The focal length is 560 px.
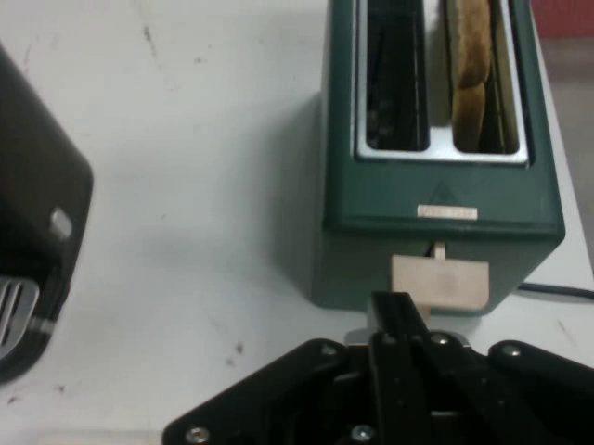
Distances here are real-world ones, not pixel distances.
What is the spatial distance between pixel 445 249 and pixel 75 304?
0.931 feet

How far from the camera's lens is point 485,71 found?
30.1cm

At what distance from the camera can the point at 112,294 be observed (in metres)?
0.434

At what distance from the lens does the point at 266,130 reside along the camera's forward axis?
0.497 m

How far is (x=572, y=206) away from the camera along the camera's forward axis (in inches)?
18.02

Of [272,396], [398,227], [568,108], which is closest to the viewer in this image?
[272,396]

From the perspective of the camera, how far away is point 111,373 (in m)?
0.409

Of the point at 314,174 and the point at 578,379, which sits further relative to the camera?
the point at 314,174

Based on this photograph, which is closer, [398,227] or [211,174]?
[398,227]

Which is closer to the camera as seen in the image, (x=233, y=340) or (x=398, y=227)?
(x=398, y=227)

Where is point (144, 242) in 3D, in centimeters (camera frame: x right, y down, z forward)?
(-12.3, 1.7, 45.2)

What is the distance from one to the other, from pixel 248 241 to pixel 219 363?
0.099 metres

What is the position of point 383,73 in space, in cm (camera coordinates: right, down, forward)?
(6.5, -11.3, 42.7)

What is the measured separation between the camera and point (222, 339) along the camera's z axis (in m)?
0.418

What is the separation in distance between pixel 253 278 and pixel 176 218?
0.084 metres

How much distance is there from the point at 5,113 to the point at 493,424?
0.344 meters

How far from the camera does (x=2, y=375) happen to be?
1.314ft

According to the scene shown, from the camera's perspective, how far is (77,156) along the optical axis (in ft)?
1.504

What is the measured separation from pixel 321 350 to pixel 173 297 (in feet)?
1.044

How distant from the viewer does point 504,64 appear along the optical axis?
334 millimetres

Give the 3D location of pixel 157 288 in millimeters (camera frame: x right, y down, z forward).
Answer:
(-109, 52, 436)

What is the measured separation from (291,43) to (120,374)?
0.333 metres

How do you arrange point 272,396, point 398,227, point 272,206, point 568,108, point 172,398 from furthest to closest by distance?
point 568,108 > point 272,206 > point 172,398 > point 398,227 > point 272,396
